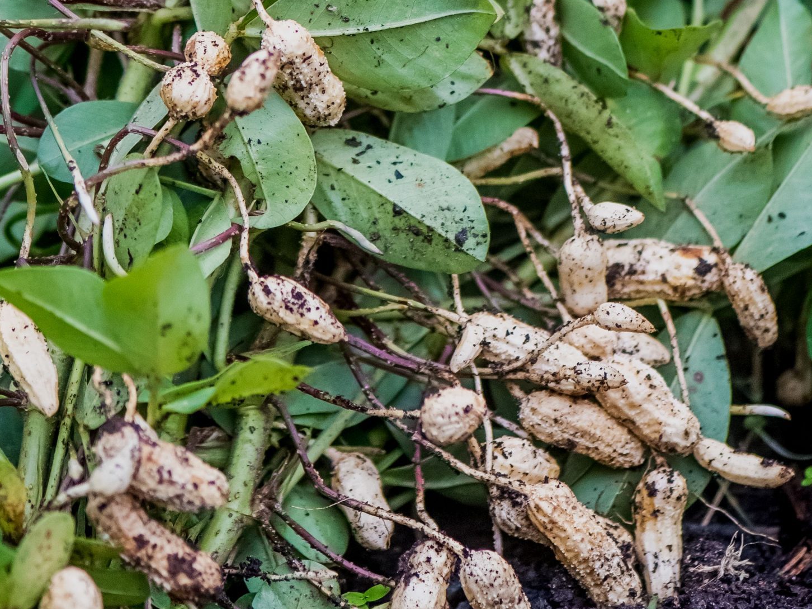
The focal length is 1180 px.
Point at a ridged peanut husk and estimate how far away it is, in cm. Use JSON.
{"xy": [660, 529], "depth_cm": 29.4}
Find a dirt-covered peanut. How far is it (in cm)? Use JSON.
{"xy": [519, 345], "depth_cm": 28.8}
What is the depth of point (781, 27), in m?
0.343
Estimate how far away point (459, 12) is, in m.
0.279
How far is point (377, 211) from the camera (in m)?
0.292
